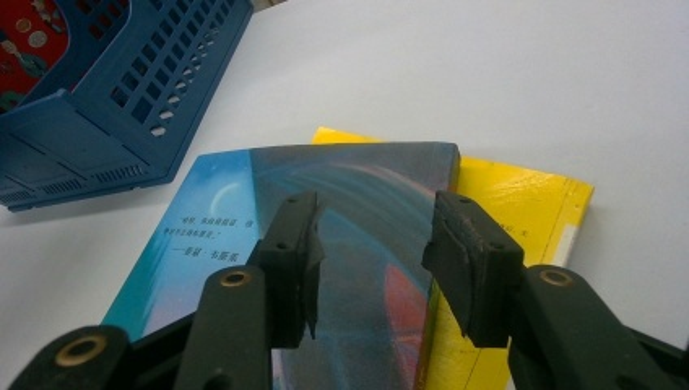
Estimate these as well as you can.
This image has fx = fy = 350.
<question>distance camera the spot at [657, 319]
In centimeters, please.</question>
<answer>Roughly 11.9 centimeters</answer>
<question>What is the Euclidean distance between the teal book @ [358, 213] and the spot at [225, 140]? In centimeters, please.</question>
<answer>Roughly 18.2 centimeters</answer>
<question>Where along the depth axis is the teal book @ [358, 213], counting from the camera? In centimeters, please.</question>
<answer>Roughly 15.0 centimeters</answer>
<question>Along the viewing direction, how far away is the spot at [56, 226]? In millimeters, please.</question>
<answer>Roughly 326 millimeters</answer>
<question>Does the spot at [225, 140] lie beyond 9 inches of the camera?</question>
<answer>Yes</answer>
